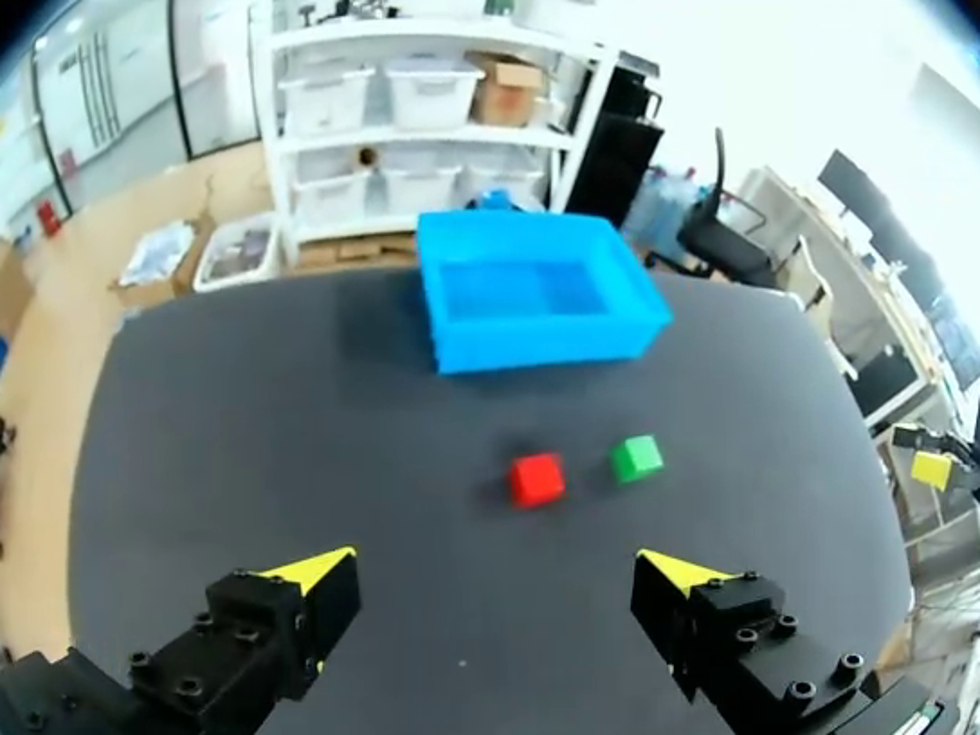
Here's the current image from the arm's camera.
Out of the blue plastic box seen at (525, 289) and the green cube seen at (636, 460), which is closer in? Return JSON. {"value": "green cube"}
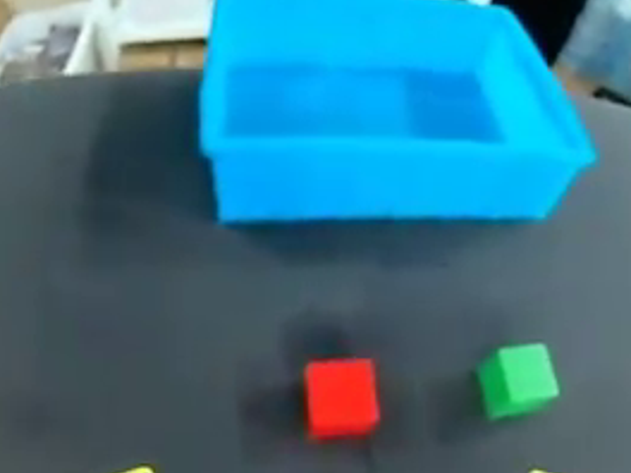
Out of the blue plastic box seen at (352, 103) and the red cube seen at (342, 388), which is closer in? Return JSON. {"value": "red cube"}
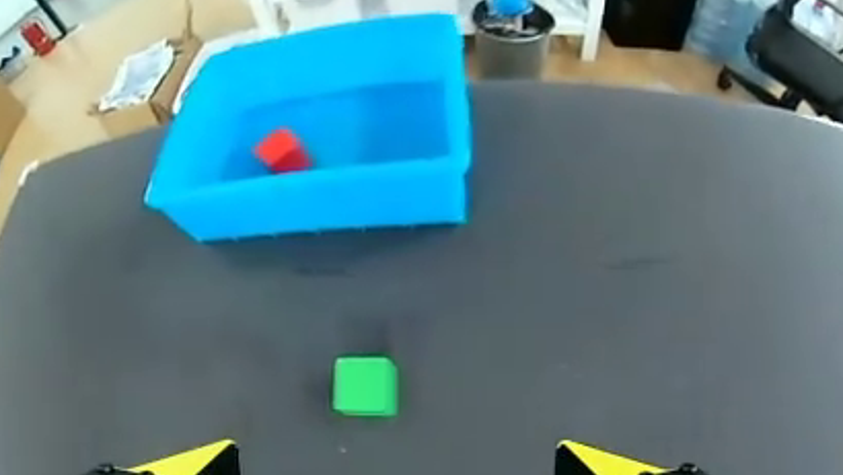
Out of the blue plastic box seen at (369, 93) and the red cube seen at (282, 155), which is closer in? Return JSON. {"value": "red cube"}
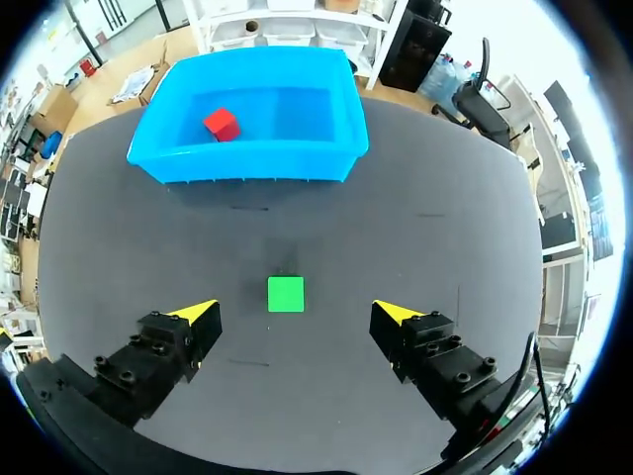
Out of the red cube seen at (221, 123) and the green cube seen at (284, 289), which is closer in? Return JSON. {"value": "green cube"}
